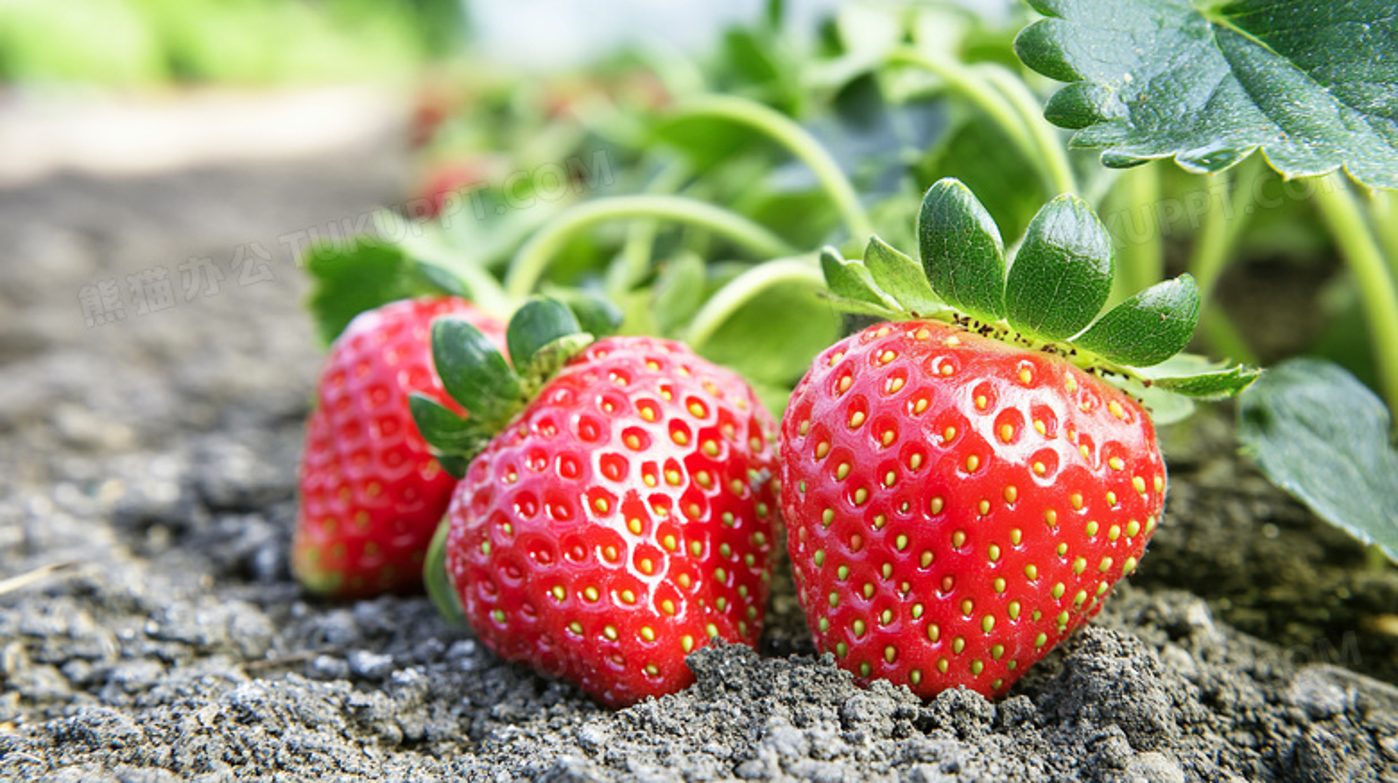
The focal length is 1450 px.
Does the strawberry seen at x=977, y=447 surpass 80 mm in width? No
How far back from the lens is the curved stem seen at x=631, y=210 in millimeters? 186 mm
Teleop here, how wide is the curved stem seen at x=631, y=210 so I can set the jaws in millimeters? 3 mm
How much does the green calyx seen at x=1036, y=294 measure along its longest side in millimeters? 41 mm
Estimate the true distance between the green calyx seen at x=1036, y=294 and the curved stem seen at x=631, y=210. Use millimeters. 69 mm
